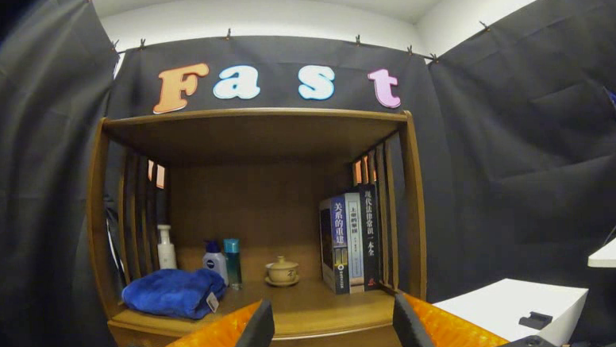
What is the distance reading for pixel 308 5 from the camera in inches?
76.14

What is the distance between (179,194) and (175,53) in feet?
3.774

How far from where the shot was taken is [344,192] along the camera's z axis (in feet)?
1.980

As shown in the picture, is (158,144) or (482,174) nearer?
(158,144)

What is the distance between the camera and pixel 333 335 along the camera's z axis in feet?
1.102

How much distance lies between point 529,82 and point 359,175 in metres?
1.162

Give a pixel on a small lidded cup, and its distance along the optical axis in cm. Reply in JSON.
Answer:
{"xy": [282, 271], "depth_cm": 62.4}

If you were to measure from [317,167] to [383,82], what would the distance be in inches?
42.21

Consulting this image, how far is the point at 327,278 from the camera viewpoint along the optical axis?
625 mm

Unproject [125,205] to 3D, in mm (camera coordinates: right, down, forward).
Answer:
(-411, 67, 472)

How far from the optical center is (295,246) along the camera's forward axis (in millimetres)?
739

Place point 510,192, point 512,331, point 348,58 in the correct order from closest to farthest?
point 512,331 → point 510,192 → point 348,58

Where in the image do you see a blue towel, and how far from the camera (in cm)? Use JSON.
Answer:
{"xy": [173, 291], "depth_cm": 39.6}

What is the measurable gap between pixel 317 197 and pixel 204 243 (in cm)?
37.9

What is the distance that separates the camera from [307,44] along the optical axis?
147.8cm

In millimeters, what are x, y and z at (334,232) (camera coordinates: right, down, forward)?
(59, 150, 568)

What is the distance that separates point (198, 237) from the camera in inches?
27.79

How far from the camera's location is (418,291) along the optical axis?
37.7 centimetres

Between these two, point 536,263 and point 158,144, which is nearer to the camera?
point 158,144
